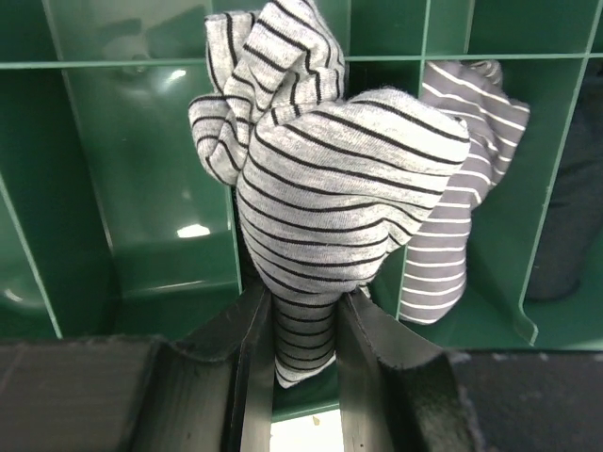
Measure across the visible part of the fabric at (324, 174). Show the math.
Physical size ≈ 6.3 cm
Edges: (237, 205), (466, 124)
Size in the image = √((466 - 237)² + (205 - 124)²) = 243 px
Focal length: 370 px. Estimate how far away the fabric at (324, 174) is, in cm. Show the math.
Depth = focal length × physical size / size in the image = 370 × 6.3 / 243 = 9.6 cm
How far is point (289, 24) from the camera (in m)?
0.087
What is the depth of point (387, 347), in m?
0.072
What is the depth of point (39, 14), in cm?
12.8
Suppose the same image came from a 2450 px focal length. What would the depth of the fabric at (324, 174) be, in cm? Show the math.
Depth = focal length × physical size / size in the image = 2450 × 6.3 / 243 = 63.5 cm
